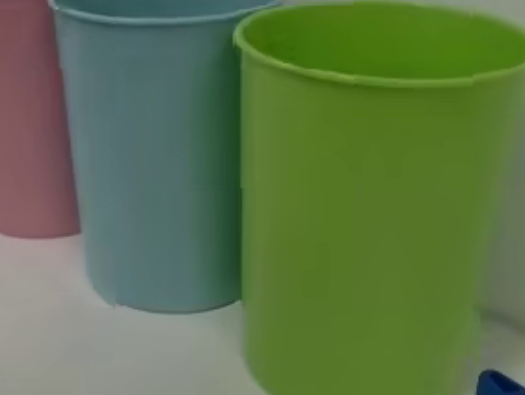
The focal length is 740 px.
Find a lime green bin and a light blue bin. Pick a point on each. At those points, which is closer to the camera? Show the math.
Lime green bin: at (371, 174), depth ≈ 36.0 cm
Light blue bin: at (149, 82), depth ≈ 45.7 cm
Comparison: 36.0 < 45.7
Answer: lime green bin
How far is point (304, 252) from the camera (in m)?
0.401
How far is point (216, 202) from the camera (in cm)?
50.8
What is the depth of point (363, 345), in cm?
41.2
